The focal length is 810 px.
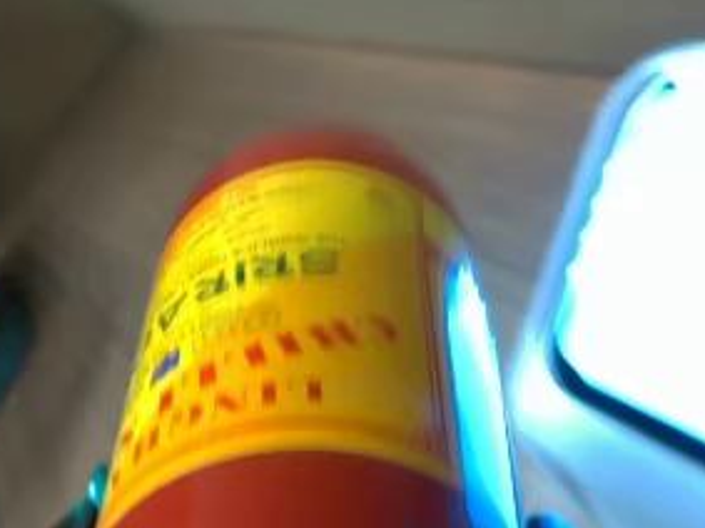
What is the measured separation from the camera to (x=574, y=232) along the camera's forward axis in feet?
0.695

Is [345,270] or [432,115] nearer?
[345,270]

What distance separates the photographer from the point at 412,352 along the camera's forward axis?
0.284 ft

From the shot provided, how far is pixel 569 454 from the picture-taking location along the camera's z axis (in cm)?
20.2

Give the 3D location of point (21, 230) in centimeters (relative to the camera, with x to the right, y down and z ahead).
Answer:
(-32.9, -3.3, 78.5)

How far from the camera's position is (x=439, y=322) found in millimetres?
93

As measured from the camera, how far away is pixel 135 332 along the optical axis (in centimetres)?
51.5

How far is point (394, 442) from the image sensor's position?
7.7cm

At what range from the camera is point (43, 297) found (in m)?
0.652

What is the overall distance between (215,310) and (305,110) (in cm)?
44.1

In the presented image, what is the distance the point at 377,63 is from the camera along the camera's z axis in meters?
0.489

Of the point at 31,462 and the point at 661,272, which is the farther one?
the point at 31,462

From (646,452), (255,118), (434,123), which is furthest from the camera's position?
(255,118)

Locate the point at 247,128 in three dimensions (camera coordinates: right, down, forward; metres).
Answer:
(-0.074, -0.095, 0.563)

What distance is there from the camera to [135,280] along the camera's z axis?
0.555 metres

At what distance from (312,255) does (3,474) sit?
51.7 cm

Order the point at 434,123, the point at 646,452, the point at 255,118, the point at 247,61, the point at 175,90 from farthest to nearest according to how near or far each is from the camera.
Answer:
1. the point at 175,90
2. the point at 247,61
3. the point at 255,118
4. the point at 434,123
5. the point at 646,452

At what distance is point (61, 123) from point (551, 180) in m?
0.690

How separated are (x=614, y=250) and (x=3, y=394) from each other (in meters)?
0.525

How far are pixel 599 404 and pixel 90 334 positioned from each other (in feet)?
1.423

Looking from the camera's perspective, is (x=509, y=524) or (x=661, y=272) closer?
(x=509, y=524)

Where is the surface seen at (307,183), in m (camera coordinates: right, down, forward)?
(-0.006, -0.010, 0.104)
